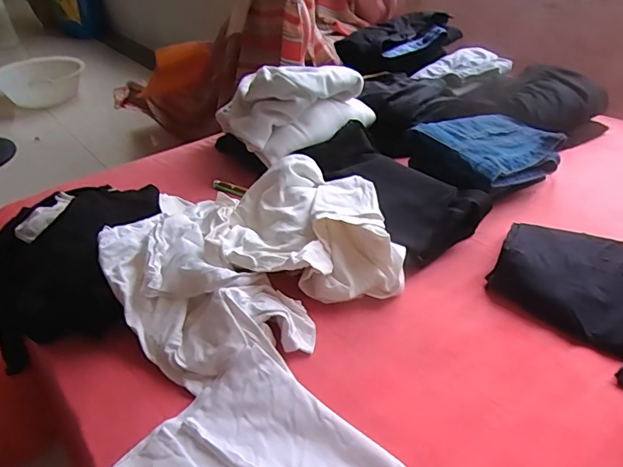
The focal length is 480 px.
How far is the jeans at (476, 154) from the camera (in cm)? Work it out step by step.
Opposite edges: (406, 135), (559, 163)
Physical span ≈ 31.2 cm
Span in the image = √((559 - 406)² + (163 - 135)²) = 156 px
Depth = focal length × physical span / span in the image = 480 × 31.2 / 156 = 96.0 cm
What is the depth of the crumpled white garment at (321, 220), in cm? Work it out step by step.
Opposite edges: (233, 202), (404, 275)
Physical span ≈ 29.6 cm
Span in the image = √((404 - 233)² + (275 - 202)²) = 186 px
Depth = focal length × physical span / span in the image = 480 × 29.6 / 186 = 76.4 cm
